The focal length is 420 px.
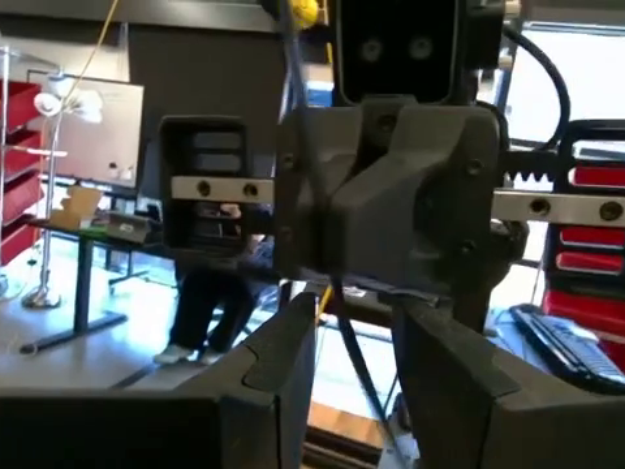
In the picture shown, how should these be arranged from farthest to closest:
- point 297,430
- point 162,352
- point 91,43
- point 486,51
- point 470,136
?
point 91,43
point 162,352
point 486,51
point 470,136
point 297,430

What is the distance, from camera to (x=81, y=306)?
123.81 inches

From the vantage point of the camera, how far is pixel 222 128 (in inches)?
6.64

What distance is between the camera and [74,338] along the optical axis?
3050mm

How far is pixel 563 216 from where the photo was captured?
142 mm

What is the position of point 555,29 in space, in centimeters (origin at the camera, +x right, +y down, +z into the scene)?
(169.7, -143.3, 291.1)

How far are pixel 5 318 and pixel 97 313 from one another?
61.5cm

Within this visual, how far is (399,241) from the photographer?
0.362ft

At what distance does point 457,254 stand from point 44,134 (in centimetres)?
416.3

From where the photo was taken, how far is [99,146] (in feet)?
12.466

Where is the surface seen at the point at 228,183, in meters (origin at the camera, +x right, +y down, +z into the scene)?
(-0.034, -0.021, 0.171)

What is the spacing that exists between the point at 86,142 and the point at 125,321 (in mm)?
1611

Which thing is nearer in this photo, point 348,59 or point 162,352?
point 348,59

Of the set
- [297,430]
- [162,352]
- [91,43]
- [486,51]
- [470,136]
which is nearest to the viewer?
[297,430]

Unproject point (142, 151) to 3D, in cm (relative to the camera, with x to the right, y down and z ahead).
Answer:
(-159.6, -77.6, 397.5)

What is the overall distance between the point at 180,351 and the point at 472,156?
311.7cm

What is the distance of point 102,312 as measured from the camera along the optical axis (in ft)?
11.538

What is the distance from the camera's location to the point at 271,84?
368.3 centimetres

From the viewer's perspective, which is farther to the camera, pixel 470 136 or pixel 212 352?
pixel 212 352

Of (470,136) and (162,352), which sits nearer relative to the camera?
(470,136)

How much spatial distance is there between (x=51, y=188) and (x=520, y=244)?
4180 millimetres

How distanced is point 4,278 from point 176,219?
4.238 metres

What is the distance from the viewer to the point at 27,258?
3.623 meters
